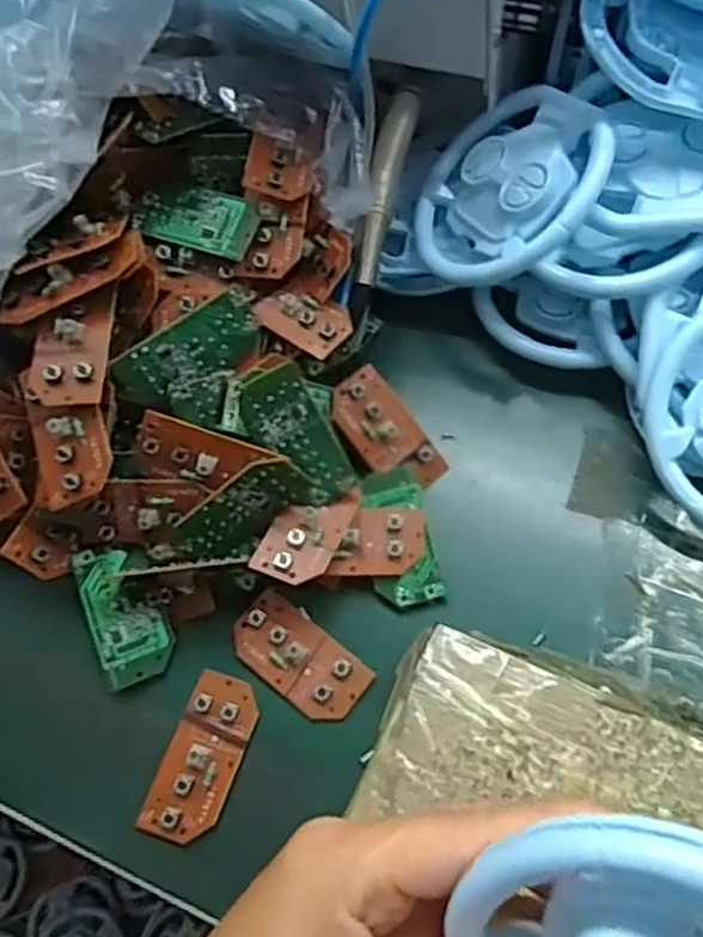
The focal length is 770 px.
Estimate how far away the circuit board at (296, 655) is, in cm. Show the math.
Edges: (244, 612), (354, 708)
Real span ~ 6.0 cm
Span in pixels = sqrt((354 - 244)**2 + (708 - 612)**2) = 146 px
Depth = focal length * real span / span in pixels = 770 * 6.0 / 146 = 31.6 cm
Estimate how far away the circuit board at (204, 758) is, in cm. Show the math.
Edges: (236, 678), (167, 842)
Real span ~ 7.0 cm
Span in pixels = sqrt((236 - 167)**2 + (842 - 678)**2) = 178 px
Depth = focal length * real span / span in pixels = 770 * 7.0 / 178 = 30.3 cm
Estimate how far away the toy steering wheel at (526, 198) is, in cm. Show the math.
Edges: (429, 271), (595, 106)
Real span ~ 10.7 cm
Span in pixels = sqrt((595 - 429)**2 + (271 - 106)**2) = 234 px
Depth = focal length * real span / span in pixels = 770 * 10.7 / 234 = 35.2 cm
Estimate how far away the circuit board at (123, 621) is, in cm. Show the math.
Edges: (89, 552), (139, 684)
Real span ~ 6.0 cm
Span in pixels = sqrt((139 - 89)**2 + (684 - 552)**2) = 141 px
Depth = focal length * real span / span in pixels = 770 * 6.0 / 141 = 32.8 cm
